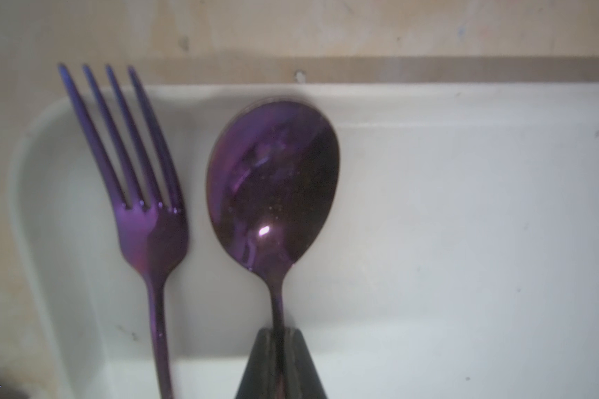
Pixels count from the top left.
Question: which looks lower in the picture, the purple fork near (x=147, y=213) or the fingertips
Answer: the fingertips

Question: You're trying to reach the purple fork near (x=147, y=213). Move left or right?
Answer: left

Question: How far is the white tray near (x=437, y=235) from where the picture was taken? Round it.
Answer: 8 cm

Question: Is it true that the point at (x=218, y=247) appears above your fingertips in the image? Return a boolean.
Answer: true

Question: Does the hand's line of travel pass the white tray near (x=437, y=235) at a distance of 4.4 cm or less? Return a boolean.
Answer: false

